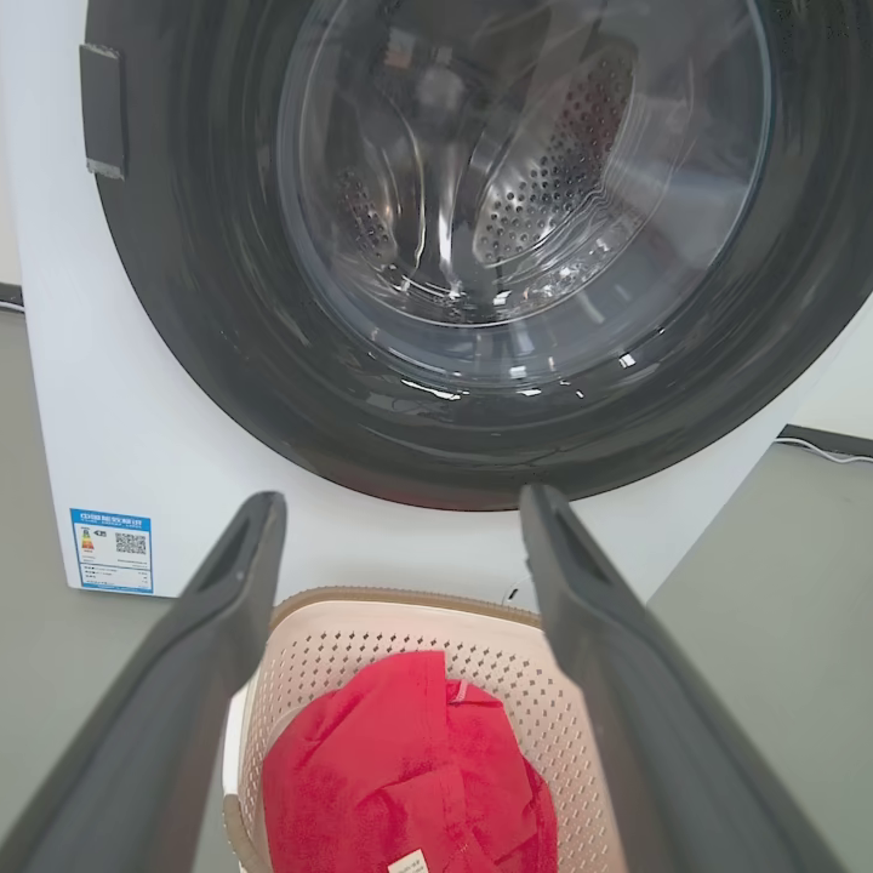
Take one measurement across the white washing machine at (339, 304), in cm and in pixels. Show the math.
True size ~ 55.9 cm
Edge pixels: (26, 304), (862, 304)
Size in the image = 862 - 26 = 836 px
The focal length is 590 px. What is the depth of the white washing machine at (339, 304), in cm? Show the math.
Depth = focal length * true size / size in the image = 590 * 55.9 / 836 = 39.5 cm
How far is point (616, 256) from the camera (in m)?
0.432
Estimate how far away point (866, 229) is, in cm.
36.2
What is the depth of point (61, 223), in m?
0.365
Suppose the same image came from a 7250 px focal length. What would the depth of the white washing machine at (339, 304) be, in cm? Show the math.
Depth = focal length * true size / size in the image = 7250 * 55.9 / 836 = 484.8 cm
